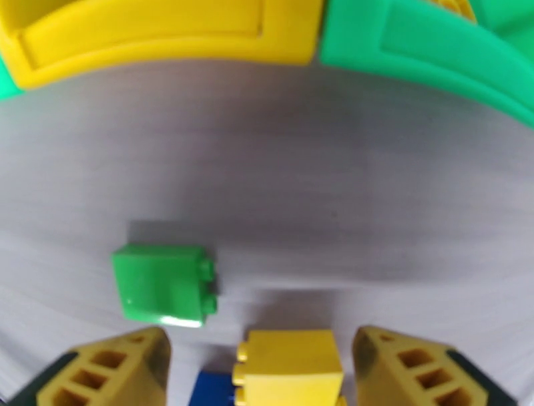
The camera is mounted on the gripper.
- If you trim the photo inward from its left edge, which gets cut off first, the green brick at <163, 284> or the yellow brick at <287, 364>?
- The green brick.
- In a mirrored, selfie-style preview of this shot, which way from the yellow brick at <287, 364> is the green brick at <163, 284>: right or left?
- Right.
